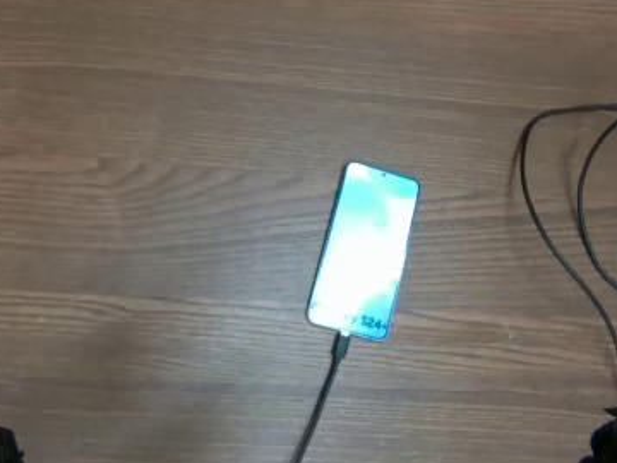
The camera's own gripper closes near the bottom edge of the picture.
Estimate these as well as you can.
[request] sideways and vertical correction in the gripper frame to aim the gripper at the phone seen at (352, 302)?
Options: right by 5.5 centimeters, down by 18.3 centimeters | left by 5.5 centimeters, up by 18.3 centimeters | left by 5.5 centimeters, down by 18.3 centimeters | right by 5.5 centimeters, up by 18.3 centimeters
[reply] right by 5.5 centimeters, down by 18.3 centimeters
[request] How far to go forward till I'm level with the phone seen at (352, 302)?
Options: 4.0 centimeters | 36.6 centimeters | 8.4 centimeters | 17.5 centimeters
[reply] 36.6 centimeters
